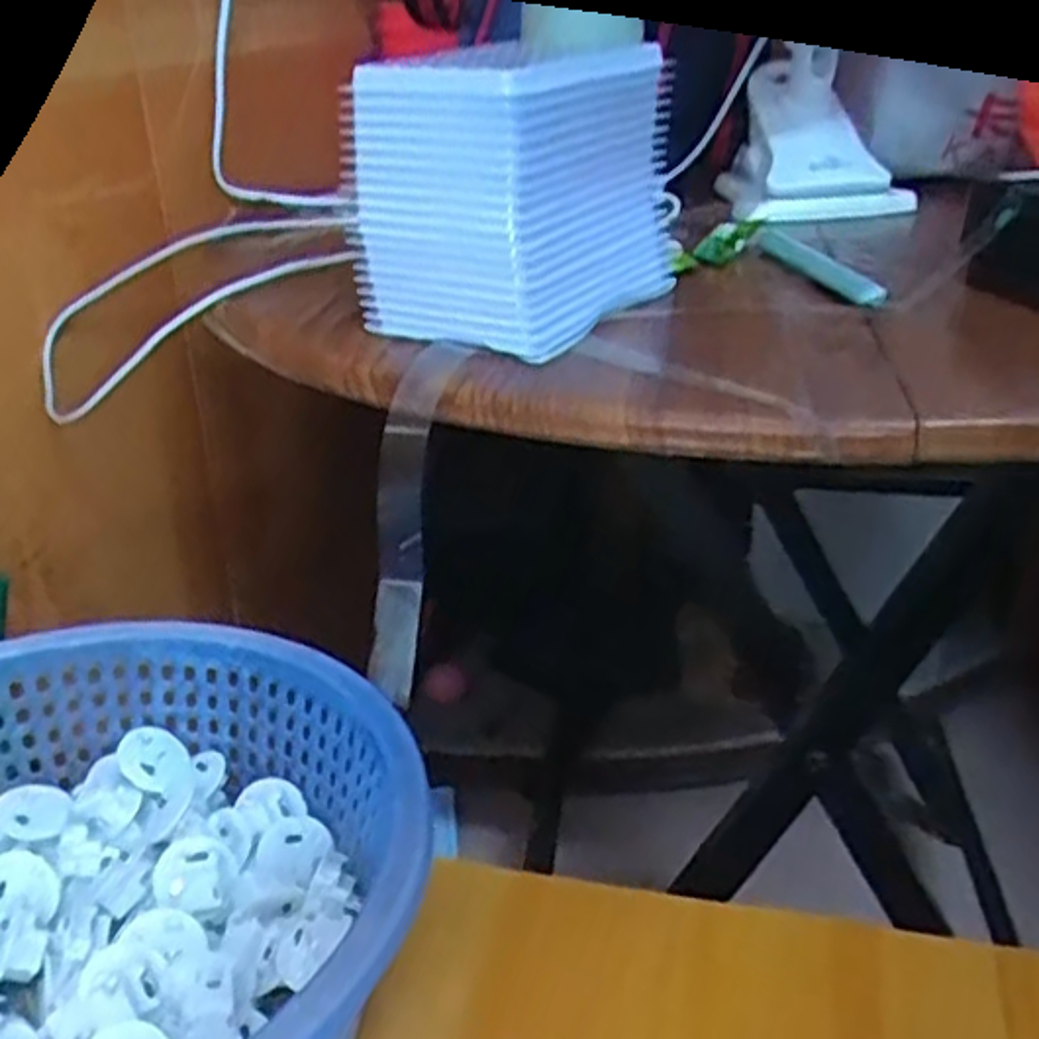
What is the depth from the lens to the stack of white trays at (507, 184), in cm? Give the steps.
Edge pixels: (346, 192), (662, 192)
True size parallel to the image plane ≈ 14.0 cm
Size in pixels = 662 − 346 = 316 px
Focal length ≈ 1100 px
Depth = focal length × true size / size in pixels = 1100 × 14.0 / 316 = 48.7 cm
